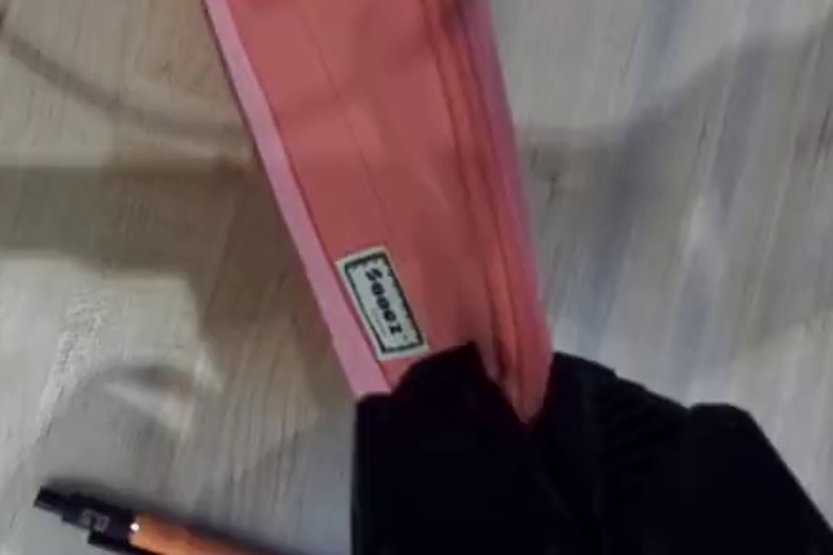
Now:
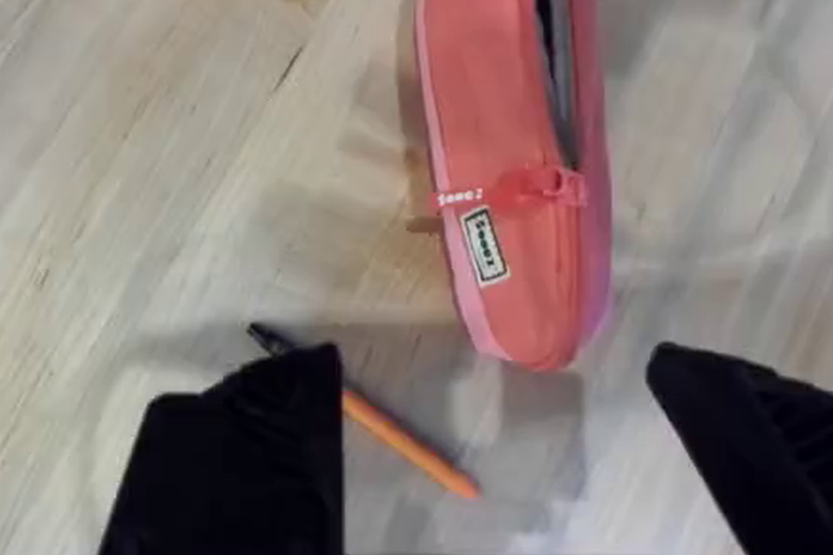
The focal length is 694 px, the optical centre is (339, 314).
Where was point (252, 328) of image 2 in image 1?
[45, 493]
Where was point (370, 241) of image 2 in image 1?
[193, 312]
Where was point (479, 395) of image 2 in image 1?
hidden
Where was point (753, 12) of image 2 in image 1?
out of view
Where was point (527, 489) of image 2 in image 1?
out of view
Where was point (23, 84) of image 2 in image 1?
out of view
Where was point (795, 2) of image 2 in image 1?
out of view
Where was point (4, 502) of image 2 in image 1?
out of view
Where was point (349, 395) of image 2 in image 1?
[216, 554]
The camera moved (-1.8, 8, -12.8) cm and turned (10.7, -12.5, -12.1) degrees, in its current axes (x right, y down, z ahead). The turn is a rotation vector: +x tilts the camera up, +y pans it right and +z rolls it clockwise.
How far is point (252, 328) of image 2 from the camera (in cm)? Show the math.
In image 1: (45, 493)
Lens distortion: small
Corrected for the turn = (45, 493) rotated by (-10.7, 12.5, 12.1) degrees = (156, 570)
Shift in y = 570 - 328 = 242 px
Pixels from centre = 570 - 314 = 256 px
Depth = (focal length × move down - pixels from centre × move ahead) / shift = (694 × 8 - 256 × (-12.8)) / 242 = (5552 - (-3276.8)) / 242 = 8828.8 / 242 = 36.5 cm
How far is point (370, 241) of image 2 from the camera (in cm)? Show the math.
In image 1: (193, 312)
Lens distortion: small
Corrected for the turn = (193, 312) rotated by (-10.7, 12.5, 12.1) degrees = (335, 427)
Shift in y = 427 - 241 = 186 px
Pixels from centre = 427 - 314 = 113 px
Depth = (focal length × move down - pixels from centre × move ahead) / shift = (694 × 8 - 113 × (-12.8)) / 186 = (5552 - (-1446.4)) / 186 = 6998.4 / 186 = 37.6 cm
